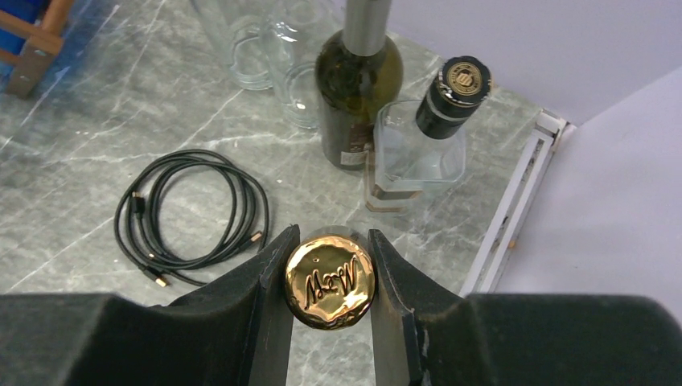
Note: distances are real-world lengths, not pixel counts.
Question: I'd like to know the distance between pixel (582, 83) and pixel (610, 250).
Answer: Around 8.9 in

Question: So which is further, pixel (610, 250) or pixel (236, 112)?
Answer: Pixel (236, 112)

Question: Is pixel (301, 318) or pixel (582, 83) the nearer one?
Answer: Pixel (301, 318)

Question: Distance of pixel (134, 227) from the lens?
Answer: Around 16.9 in

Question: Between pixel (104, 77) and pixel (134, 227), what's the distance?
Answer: Around 8.5 in

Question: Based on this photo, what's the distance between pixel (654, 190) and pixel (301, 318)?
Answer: Around 13.4 in

